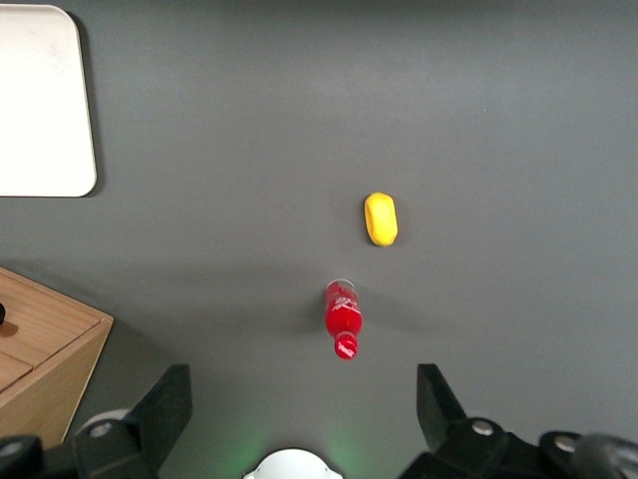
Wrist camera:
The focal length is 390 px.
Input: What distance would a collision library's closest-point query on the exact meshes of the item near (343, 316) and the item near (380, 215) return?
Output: about 0.08 m
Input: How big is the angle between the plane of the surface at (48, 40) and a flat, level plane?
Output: about 1°
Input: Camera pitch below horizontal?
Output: about 77°
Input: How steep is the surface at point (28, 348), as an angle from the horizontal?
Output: about 89°
